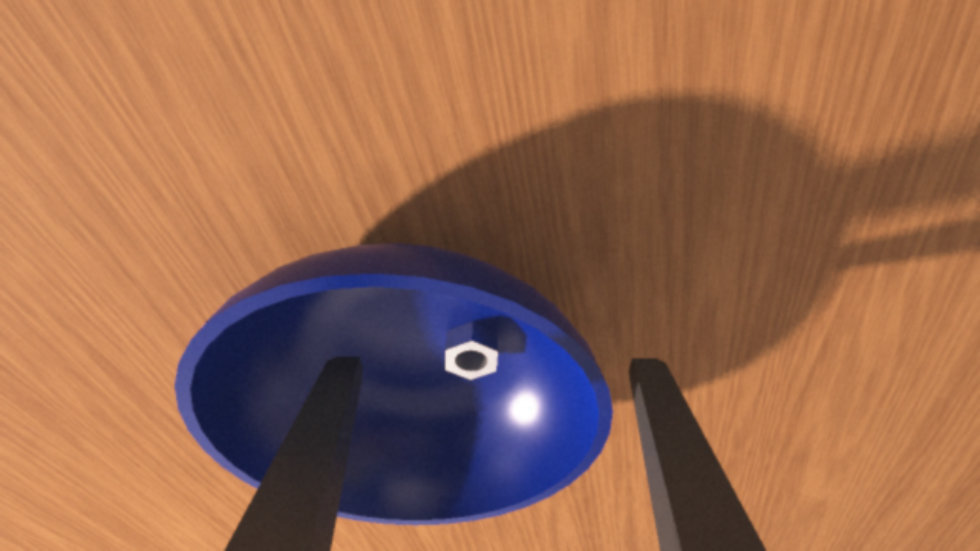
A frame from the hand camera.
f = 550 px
tool tip to the bowl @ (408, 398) (cm): 4.6
lateral move to align with point (166, 88) (cm): 6.1 to the left
the nut sideways distance from gripper (cm): 0.6 to the left
